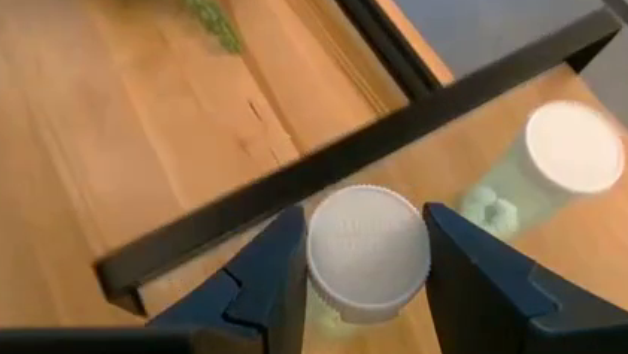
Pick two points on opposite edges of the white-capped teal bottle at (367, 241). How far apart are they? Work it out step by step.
Real span ≈ 2.8 cm
Opposite edges: (366, 184), (369, 324)
Apparent span = sqrt((369 - 366)^2 + (324 - 184)^2) = 140 px
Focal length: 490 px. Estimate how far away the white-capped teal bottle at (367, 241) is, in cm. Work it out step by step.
Distance = focal length * real span / apparent span = 490 * 2.8 / 140 = 9.8 cm
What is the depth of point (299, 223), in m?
0.096
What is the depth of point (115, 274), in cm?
13.0
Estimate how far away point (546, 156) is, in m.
0.122
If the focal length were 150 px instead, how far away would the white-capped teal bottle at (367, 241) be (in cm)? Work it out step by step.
Distance = focal length * real span / apparent span = 150 * 2.8 / 140 = 3.0 cm
